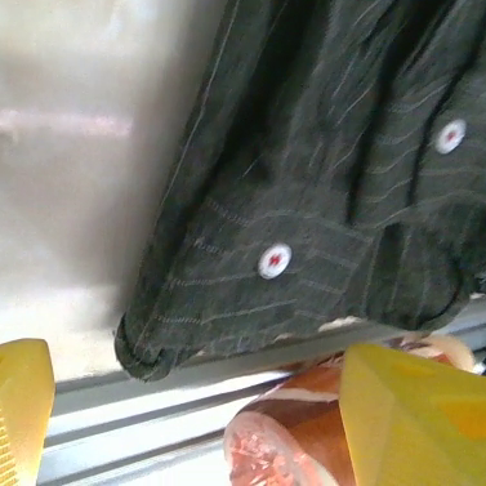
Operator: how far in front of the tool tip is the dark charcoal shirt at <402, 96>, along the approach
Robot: 77mm
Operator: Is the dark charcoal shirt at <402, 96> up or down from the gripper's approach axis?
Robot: up
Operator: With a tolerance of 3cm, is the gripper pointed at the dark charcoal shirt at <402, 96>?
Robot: no
